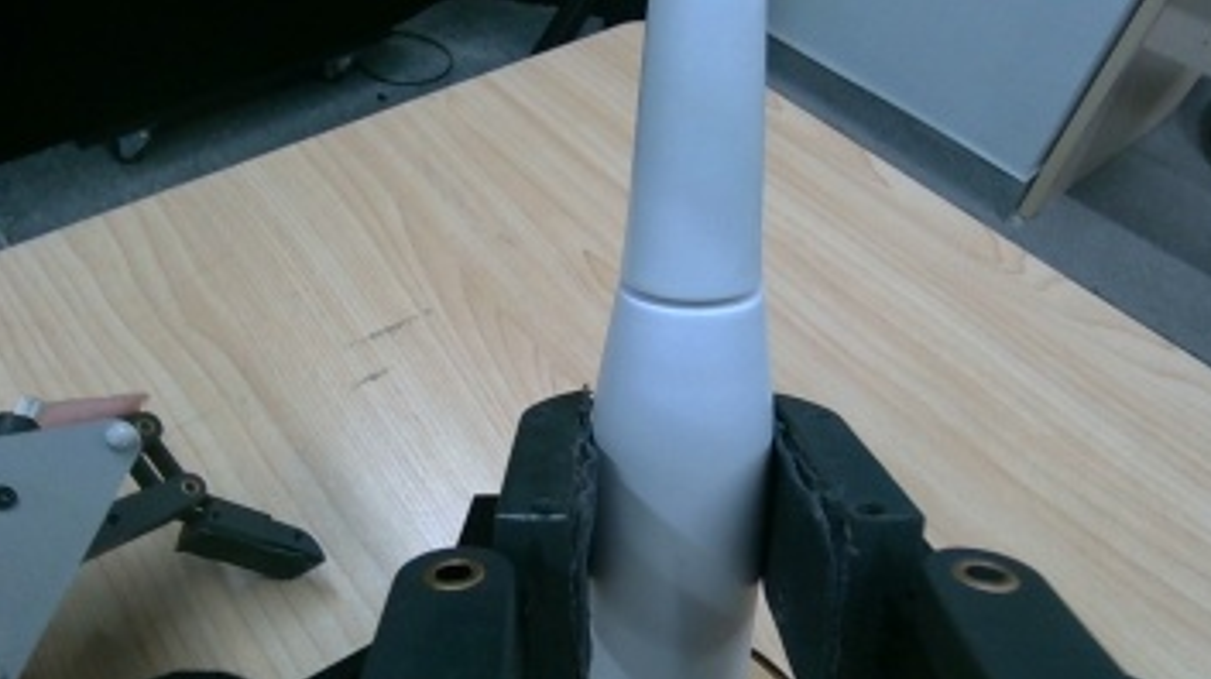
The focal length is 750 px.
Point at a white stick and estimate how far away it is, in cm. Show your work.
Position in the image: (684, 396)
Edge pixels: (595, 406), (770, 409)
Span in the image = √((770 − 595)² + (409 − 406)²) = 175 px
True span ≈ 2.1 cm
Distance = focal length × true span ÷ span in the image = 750 × 2.1 ÷ 175 = 9.0 cm
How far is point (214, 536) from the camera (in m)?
0.226
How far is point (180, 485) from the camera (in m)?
0.220
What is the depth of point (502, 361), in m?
0.316
